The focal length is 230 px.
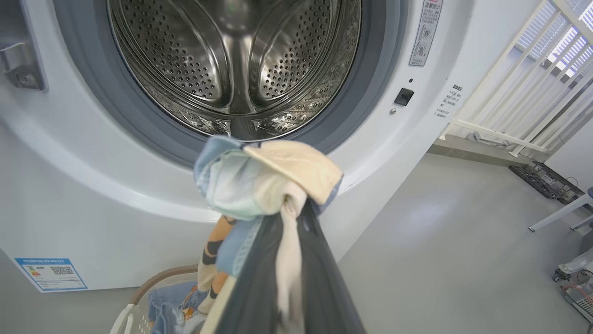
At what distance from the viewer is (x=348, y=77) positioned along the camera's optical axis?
34.2 centimetres

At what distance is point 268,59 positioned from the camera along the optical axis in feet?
1.795

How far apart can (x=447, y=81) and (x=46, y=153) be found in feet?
1.506

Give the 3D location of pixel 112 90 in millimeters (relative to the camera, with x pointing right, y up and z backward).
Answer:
(-173, 67, -210)

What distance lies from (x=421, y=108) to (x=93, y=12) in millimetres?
370

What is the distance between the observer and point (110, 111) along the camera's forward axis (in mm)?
220

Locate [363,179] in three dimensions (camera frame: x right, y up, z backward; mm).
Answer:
(111, -30, -366)

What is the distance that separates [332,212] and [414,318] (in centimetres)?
40.5

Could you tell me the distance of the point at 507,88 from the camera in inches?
51.68

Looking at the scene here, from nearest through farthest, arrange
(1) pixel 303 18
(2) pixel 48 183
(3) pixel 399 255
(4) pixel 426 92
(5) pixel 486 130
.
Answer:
(2) pixel 48 183 → (4) pixel 426 92 → (1) pixel 303 18 → (3) pixel 399 255 → (5) pixel 486 130

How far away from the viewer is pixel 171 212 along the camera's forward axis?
308 millimetres

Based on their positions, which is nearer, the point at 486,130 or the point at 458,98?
the point at 458,98

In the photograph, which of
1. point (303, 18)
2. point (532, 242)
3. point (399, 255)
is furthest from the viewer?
point (532, 242)

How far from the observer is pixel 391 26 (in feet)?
0.791

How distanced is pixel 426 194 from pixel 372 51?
0.928 metres

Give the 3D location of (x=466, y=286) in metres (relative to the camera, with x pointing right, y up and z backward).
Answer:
(0.533, -0.391, -0.681)

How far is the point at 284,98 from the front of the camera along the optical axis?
61.7 centimetres

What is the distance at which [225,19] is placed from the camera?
1.519 feet

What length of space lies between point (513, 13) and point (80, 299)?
76.0 cm

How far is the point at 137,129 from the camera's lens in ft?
0.785

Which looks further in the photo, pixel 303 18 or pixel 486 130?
pixel 486 130

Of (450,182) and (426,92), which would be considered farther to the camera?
(450,182)

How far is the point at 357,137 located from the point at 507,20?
0.725 ft
